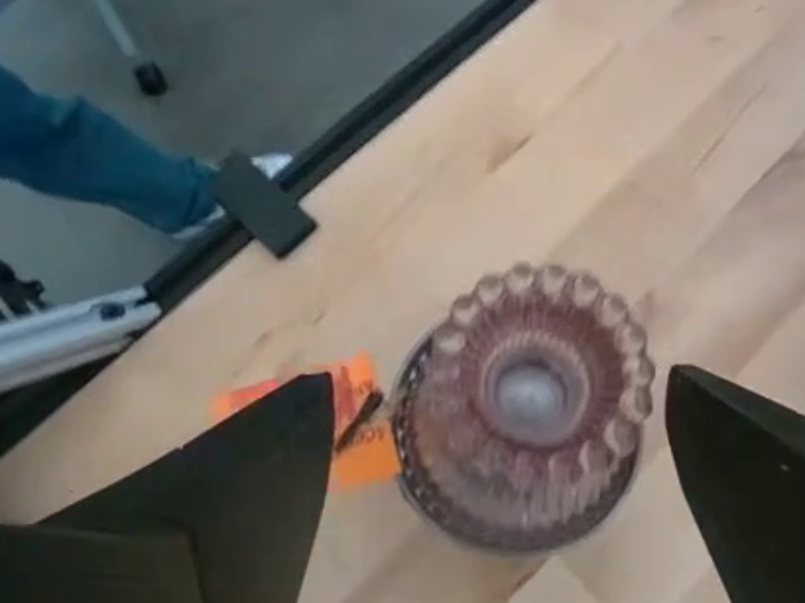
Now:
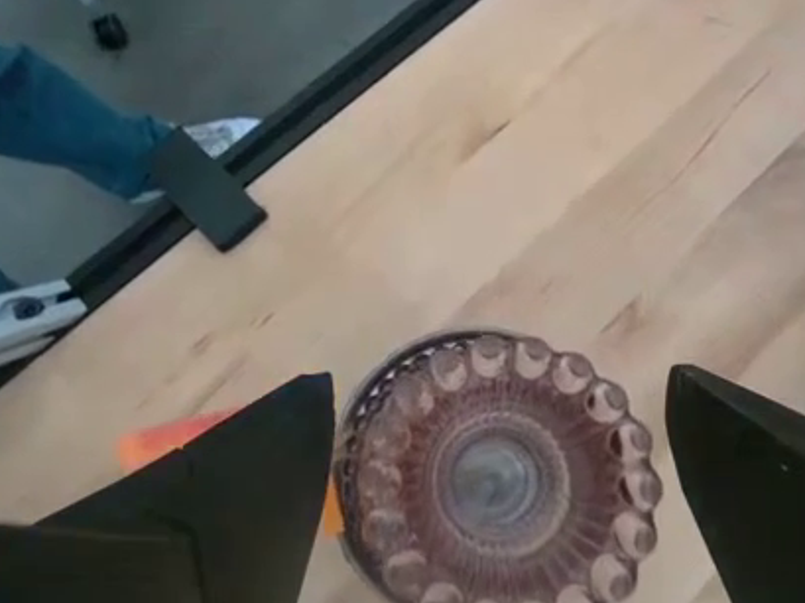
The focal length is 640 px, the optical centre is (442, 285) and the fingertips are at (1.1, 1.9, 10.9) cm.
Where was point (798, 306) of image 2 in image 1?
[801, 294]
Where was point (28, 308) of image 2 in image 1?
[112, 310]
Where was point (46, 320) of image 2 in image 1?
[126, 322]
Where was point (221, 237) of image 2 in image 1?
[278, 245]
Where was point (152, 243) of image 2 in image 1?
[216, 253]
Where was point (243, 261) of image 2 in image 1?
[298, 265]
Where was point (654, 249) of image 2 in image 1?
[667, 244]
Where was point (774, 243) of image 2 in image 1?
[778, 237]
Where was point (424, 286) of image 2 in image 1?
[461, 281]
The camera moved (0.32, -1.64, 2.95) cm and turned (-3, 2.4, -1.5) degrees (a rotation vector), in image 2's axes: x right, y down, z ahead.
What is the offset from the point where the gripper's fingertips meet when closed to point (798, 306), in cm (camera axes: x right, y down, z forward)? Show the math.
Same point in image 1: (801, 294)
Lens distortion: small
Without the rotation = (801, 294) rotated by (3, -2.4, 1.5) degrees = (767, 269)
Disparity in y = 269 − 306 = -37 px
Pixels from centre = 269 − 285 = -16 px
Depth = (focal length × move down − pixels from centre × move ahead) ÷ disparity = (640 × (-1.64) − (-16) × 2.95) ÷ (-37) = (-1049.6 − (-47.2)) ÷ (-37) = -1002.4 ÷ (-37) = 27.1 cm
Right of the camera ≈ 15.3 cm
Down from the camera ≈ 0.9 cm
From the fingertips = (right, down, depth) − fingertips = (15.3, 0.9, 27.1) − (1.1, 1.9, 10.9) = (14.2, -1.0, 16.2) cm
Would closing now pinch that exact spot? no
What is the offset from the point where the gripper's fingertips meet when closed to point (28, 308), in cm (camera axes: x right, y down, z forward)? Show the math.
Same point in image 1: (112, 310)
Lens distortion: small
Without the rotation = (112, 310) rotated by (3, -2.4, 1.5) degrees = (77, 267)
Disparity in x = 77 − 28 = 49 px
Pixels from centre = 77 − 442 = -365 px
Depth = (focal length × move right − pixels from centre × move ahead) ÷ disparity = (640 × 0.32 − (-365) × 2.95) ÷ 49 = (204.8 − (-1076.75)) ÷ 49 = 1281.55 ÷ 49 = 26.2 cm
Right of the camera ≈ -17.2 cm
Down from the camera ≈ 0.9 cm
From the fingertips = (right, down, depth) − fingertips = (-17.2, 0.9, 26.2) − (1.1, 1.9, 10.9) = (-18.3, -1.0, 15.3) cm
Would closing now pinch that exact spot? no
